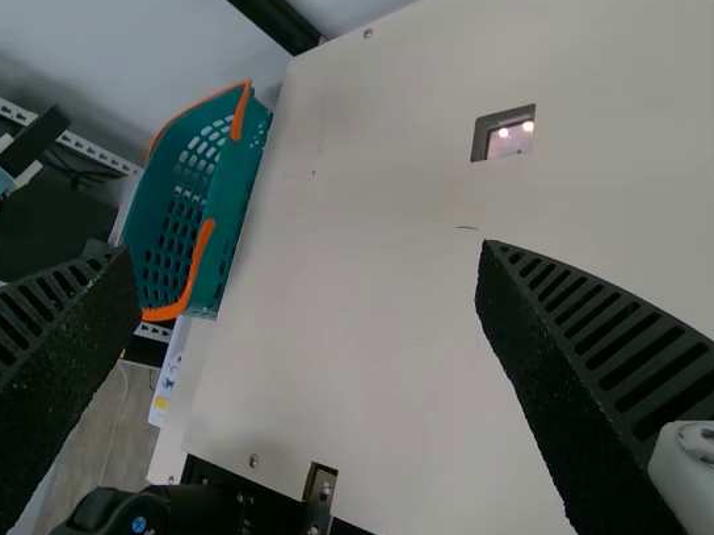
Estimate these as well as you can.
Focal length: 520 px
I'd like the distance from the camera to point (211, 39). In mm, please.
887mm
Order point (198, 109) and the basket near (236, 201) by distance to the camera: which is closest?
the basket near (236, 201)
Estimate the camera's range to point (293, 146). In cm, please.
72.4cm
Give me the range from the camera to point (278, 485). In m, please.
0.537m
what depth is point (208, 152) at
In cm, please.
95.9cm
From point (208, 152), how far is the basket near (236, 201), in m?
0.277m
